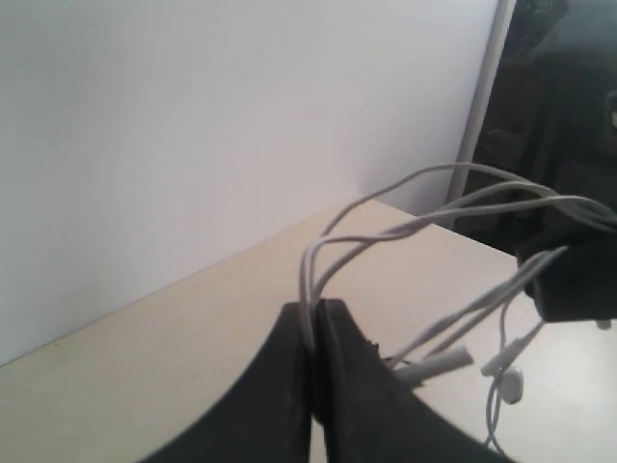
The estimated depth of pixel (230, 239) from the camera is 0.725 meters.
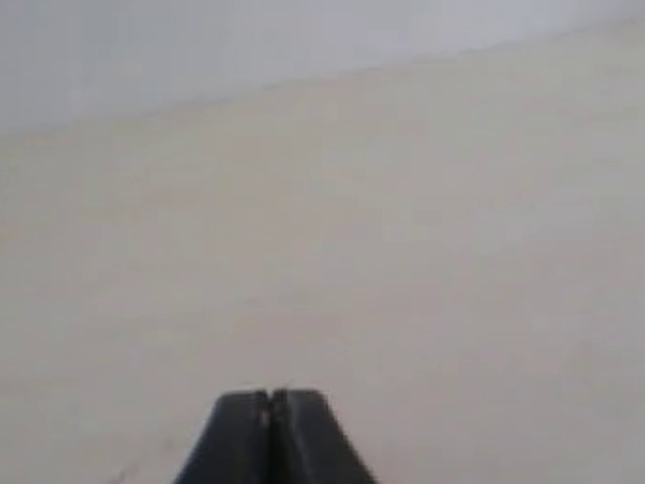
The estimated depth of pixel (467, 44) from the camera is 0.702 meters.
